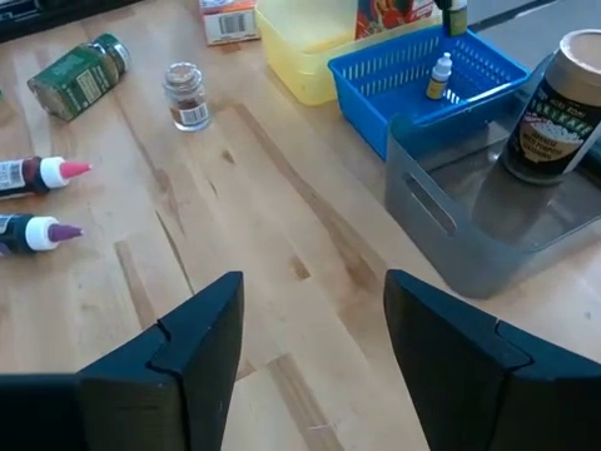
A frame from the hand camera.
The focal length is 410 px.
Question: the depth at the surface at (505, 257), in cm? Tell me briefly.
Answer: Approximately 24.6 centimetres.

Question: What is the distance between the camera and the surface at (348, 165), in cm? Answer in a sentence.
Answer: I'd say 38.7 centimetres.

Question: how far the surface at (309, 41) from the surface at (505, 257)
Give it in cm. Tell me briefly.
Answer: Approximately 36.5 centimetres.

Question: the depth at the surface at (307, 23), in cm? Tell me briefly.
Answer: Approximately 47.7 centimetres.

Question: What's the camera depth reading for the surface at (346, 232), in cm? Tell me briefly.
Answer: Looks like 34.3 centimetres.

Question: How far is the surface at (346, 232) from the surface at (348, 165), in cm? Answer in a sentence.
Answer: The distance is about 7.6 centimetres.

